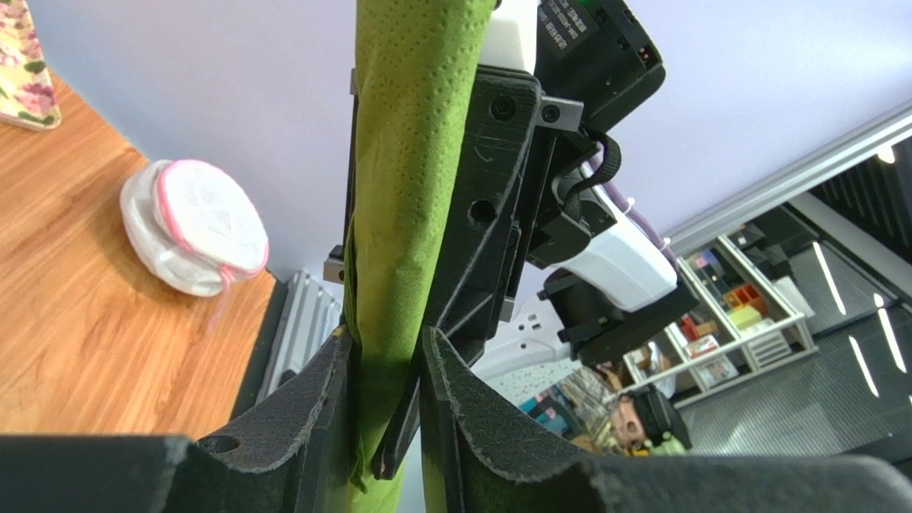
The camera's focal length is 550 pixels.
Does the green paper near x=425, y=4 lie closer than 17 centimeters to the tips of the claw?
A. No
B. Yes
B
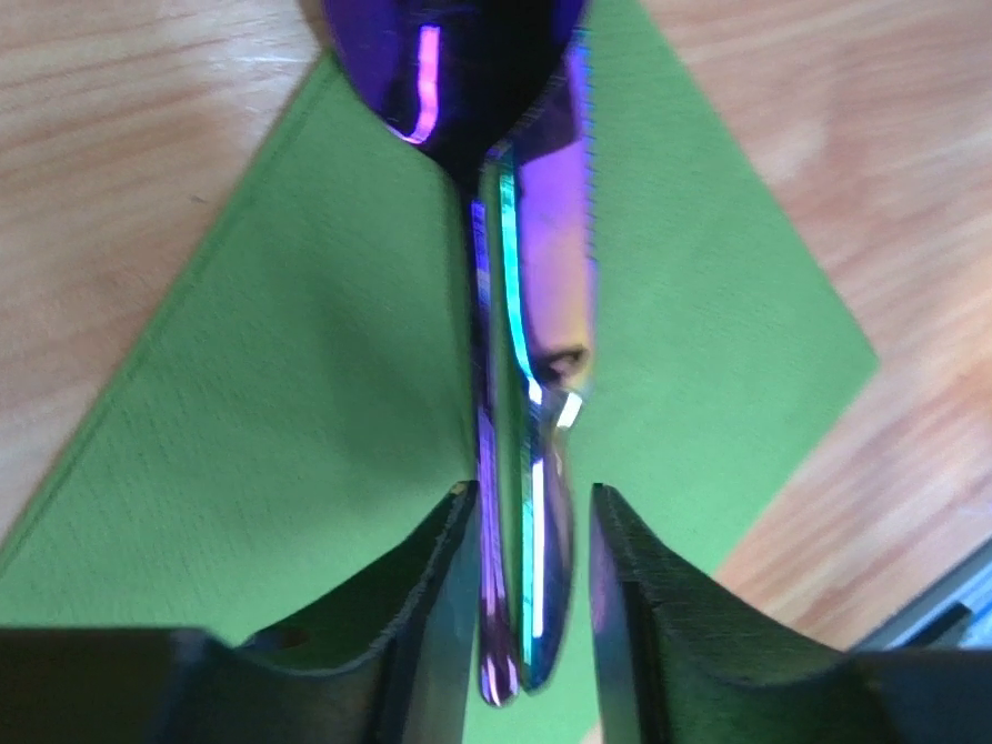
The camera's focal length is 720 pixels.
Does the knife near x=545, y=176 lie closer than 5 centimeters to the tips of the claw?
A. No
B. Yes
A
